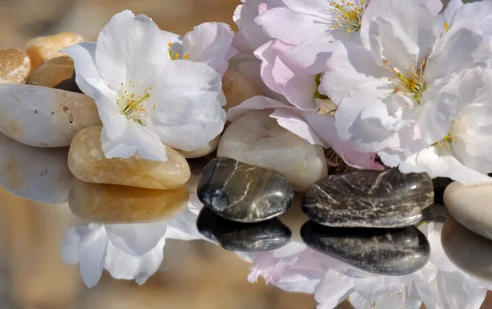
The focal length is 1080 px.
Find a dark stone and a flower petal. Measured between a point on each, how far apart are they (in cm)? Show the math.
Dark stone: at (369, 198), depth: about 26.3 cm
Flower petal: at (130, 51), depth: about 28.9 cm
Difference in the image plane: about 7.2 cm
Depth difference = 28.9 - 26.3 = 2.6 cm
Distance = sqrt(difference in the image plane^2 + depth difference^2) = sqrt(7.2^2 + 2.6^2) = 7.7 cm
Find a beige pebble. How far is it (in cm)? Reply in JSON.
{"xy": [124, 168], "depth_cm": 28.2}
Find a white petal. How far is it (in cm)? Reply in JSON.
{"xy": [186, 105], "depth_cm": 29.0}
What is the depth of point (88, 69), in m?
0.29
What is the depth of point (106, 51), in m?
0.29
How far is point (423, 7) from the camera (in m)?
0.27
